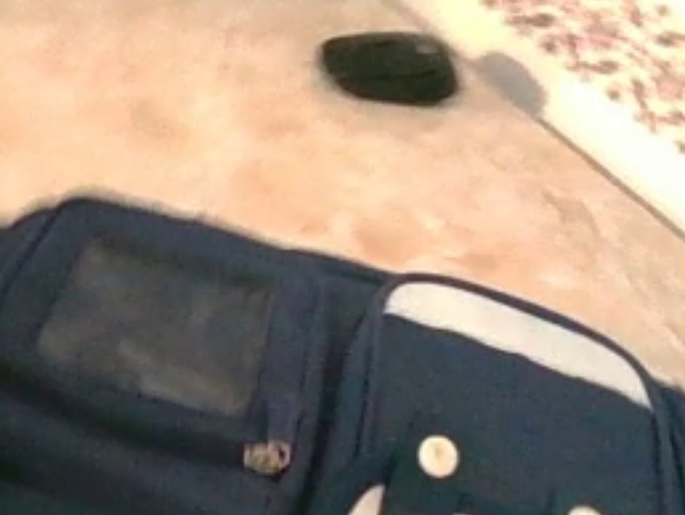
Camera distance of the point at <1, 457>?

30.0 centimetres.

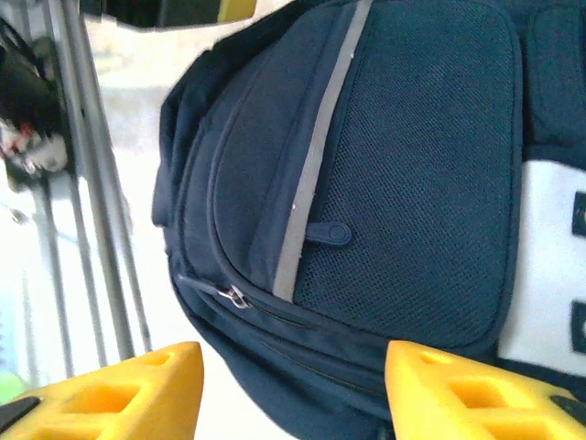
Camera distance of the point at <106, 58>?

40.5 centimetres.

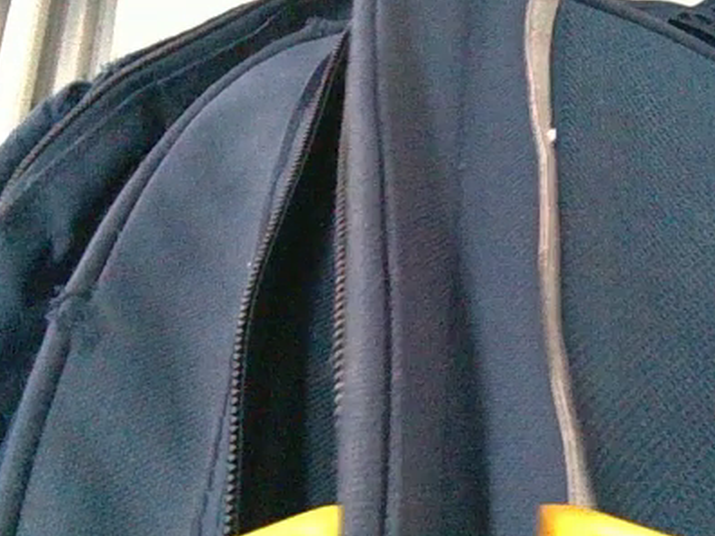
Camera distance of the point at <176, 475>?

14.5 centimetres.

